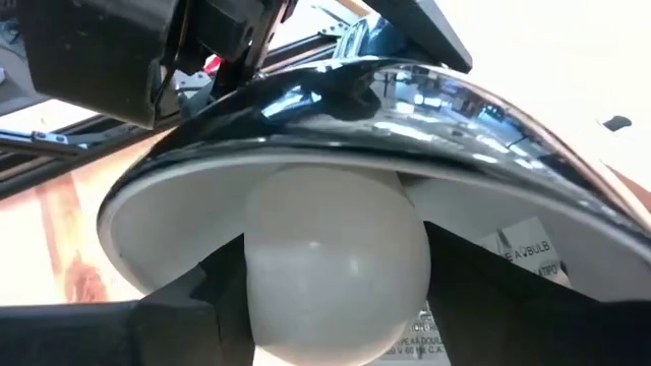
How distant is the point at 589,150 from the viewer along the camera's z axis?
0.49 meters

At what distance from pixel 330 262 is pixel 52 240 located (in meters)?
0.48

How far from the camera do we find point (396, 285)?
0.08 metres

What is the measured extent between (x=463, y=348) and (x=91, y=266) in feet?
1.46

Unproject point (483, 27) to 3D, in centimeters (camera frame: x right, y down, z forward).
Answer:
(34.7, -33.8, 71.1)

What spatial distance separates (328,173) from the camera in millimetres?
82

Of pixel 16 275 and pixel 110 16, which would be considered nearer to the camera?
pixel 110 16

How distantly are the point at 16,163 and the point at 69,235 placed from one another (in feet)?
0.51

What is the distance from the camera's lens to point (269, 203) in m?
0.08

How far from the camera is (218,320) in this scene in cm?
6.1

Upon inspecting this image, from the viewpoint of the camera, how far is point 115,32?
100 millimetres

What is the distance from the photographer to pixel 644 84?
57.7 centimetres

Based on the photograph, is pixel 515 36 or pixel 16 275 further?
pixel 515 36

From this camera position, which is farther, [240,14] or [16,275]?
[16,275]

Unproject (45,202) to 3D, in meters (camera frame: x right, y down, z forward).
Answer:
(-0.378, 0.026, 0.444)

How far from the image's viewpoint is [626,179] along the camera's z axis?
1.499ft

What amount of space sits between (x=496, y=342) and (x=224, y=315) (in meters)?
0.05
